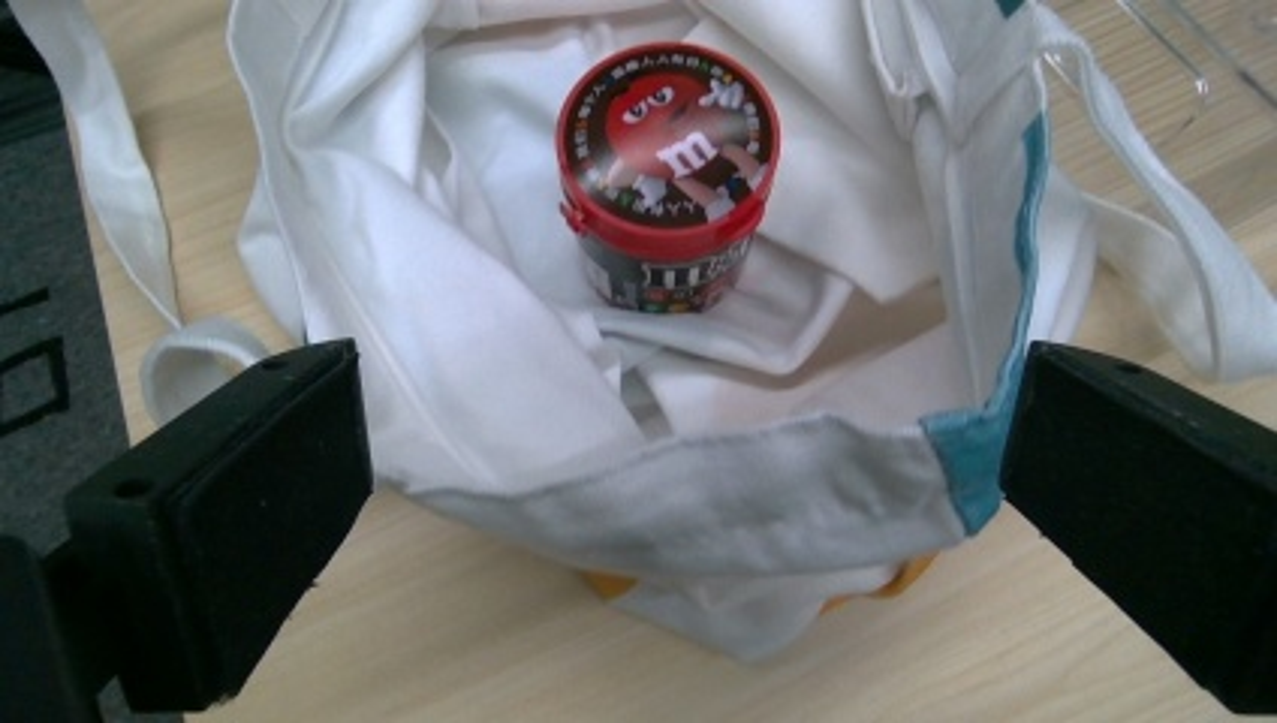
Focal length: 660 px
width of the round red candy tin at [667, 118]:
5.9 centimetres.
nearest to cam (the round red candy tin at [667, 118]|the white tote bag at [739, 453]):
The white tote bag.
